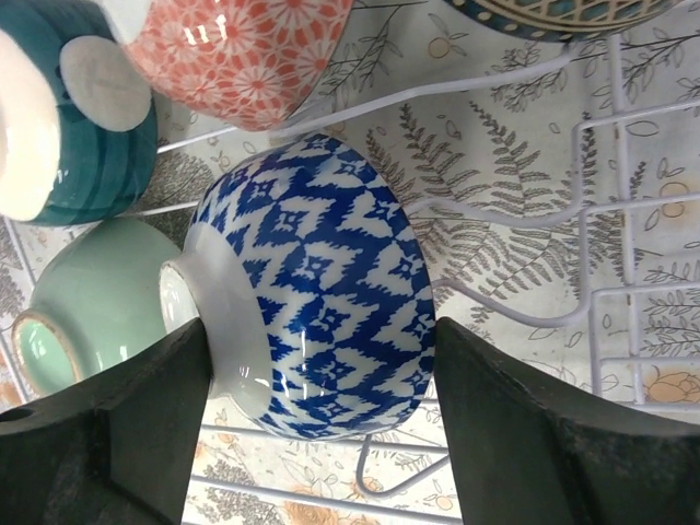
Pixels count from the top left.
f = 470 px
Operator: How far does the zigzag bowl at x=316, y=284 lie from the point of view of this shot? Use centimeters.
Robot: 13.0
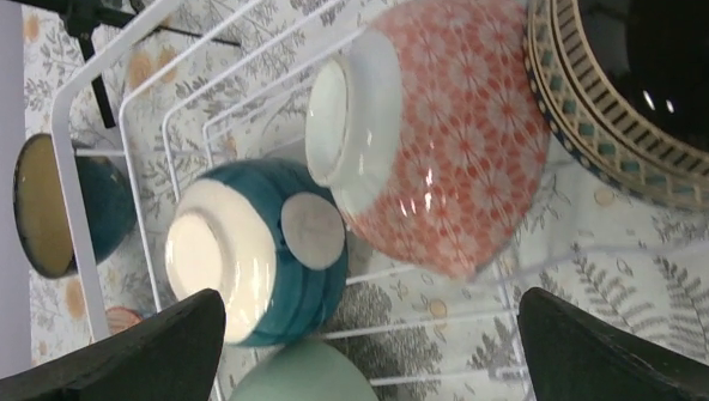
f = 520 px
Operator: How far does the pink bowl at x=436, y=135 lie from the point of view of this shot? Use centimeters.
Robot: 16.7
